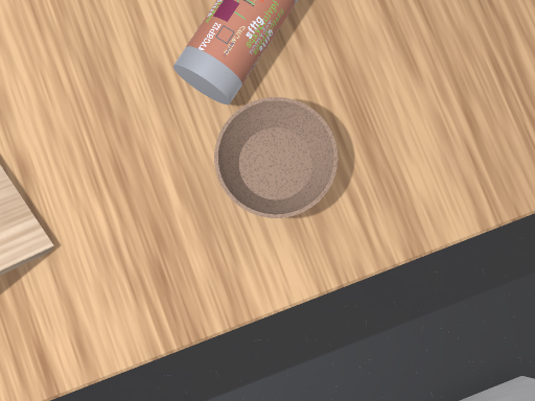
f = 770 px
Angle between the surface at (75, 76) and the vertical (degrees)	90°
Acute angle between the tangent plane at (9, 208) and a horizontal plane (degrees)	40°
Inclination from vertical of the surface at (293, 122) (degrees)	33°
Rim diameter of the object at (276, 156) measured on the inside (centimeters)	7.5cm
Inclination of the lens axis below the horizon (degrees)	82°
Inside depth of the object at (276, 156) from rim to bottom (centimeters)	2.2cm
